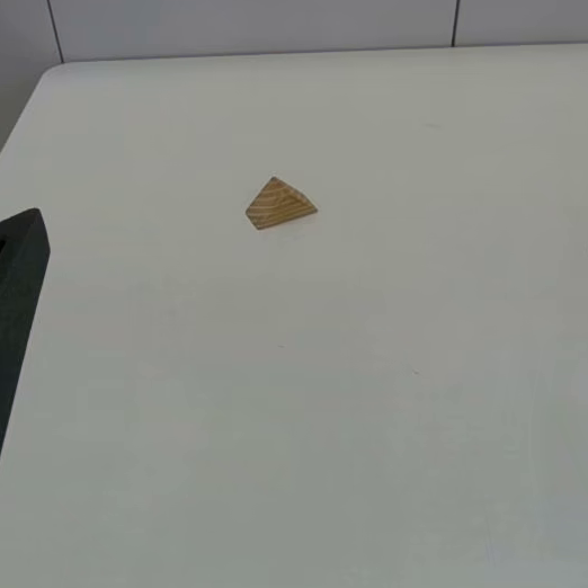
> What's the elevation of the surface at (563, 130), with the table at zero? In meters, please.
0.000
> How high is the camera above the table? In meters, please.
0.320
